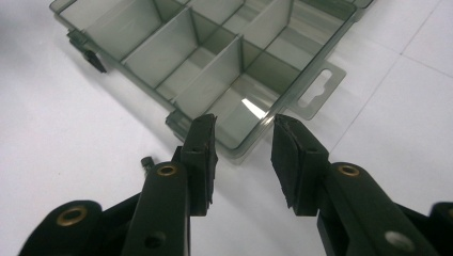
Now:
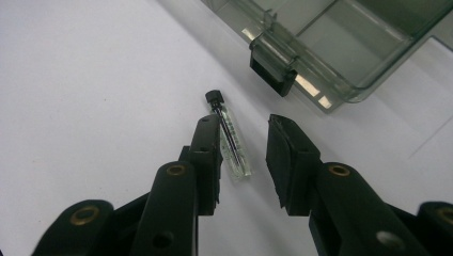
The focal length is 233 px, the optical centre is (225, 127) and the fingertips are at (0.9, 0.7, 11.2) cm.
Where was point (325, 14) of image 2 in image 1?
[230, 88]
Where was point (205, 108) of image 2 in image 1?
[142, 171]
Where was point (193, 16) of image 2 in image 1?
[132, 98]
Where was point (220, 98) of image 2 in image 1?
[151, 163]
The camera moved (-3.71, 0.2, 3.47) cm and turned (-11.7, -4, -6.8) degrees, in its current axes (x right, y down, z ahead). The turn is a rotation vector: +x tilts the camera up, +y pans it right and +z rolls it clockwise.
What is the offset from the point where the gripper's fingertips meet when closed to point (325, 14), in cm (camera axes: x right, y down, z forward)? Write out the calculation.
In image 1: (230, 88)
Lens distortion: small
Without the rotation = (230, 88) rotated by (11.7, 4, 6.8) degrees = (255, 38)
Parallax in x = 255 - 325 = -70 px
Pixels from centre = 255 - 225 = 30 px
Depth = (focal length * move right - pixels from centre * move ahead) / parallax = (233 * (-3.71) - 30 * 3.47) / (-70) = (-864.43 - 104.1) / (-70) = -968.53 / (-70) = 13.8 cm
Right of the camera = (x - centre x) * depth / focal length = (325 - 225) * 13.8 / 233 = 5.9 cm
Down from the camera = (y - centre y) * depth / focal length = (14 - 127) * 13.8 / 233 = -6.7 cm
Offset = (right, down, depth) - fingertips = (5.9, -6.7, 13.8) - (0.9, 0.7, 11.2) = (5.0, -7.4, 2.6) cm
Between the fingers? no
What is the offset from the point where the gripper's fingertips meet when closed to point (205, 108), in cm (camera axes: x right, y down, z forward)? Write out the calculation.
In image 1: (142, 171)
Lens distortion: small
Without the rotation = (142, 171) rotated by (11.7, 4, 6.8) degrees = (159, 114)
Parallax in x = 159 - 205 = -46 px
Pixels from centre = 159 - 225 = -66 px
Depth = (focal length * move right - pixels from centre * move ahead) / parallax = (233 * (-3.71) - (-66) * 3.47) / (-46) = (-864.43 - (-229.02)) / (-46) = -635.41 / (-46) = 13.8 cm
Right of the camera = (x - centre x) * depth / focal length = (205 - 225) * 13.8 / 233 = -1.2 cm
Down from the camera = (y - centre y) * depth / focal length = (108 - 127) * 13.8 / 233 = -1.1 cm
Offset = (right, down, depth) - fingertips = (-1.2, -1.1, 13.8) - (0.9, 0.7, 11.2) = (-2.1, -1.8, 2.6) cm
Between the fingers? no
